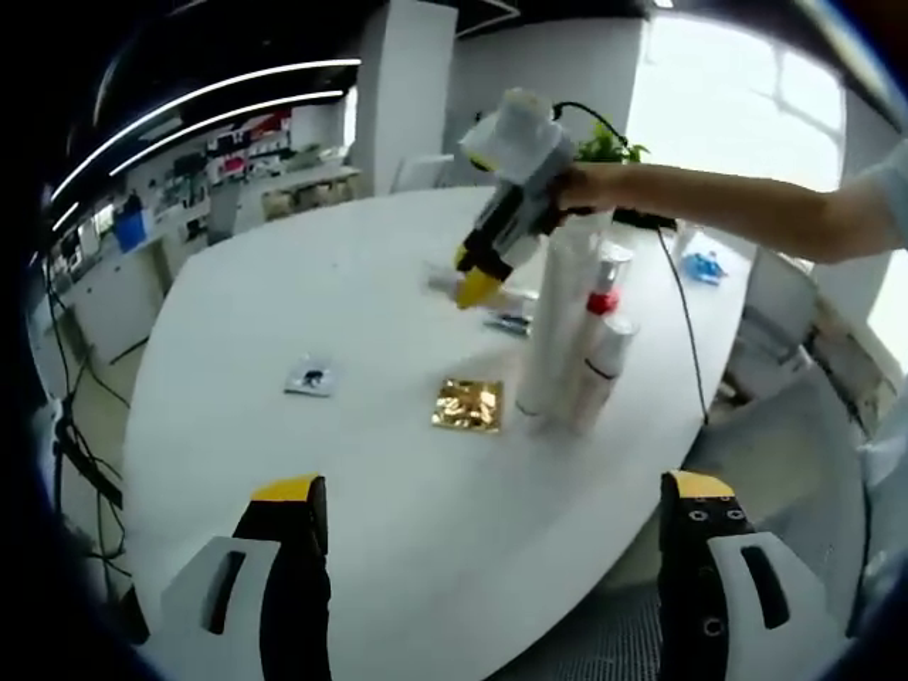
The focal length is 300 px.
1. position of the gold foil packet wrt camera, x right, y down, z forward, units meters?
[-0.014, 0.052, 0.289]
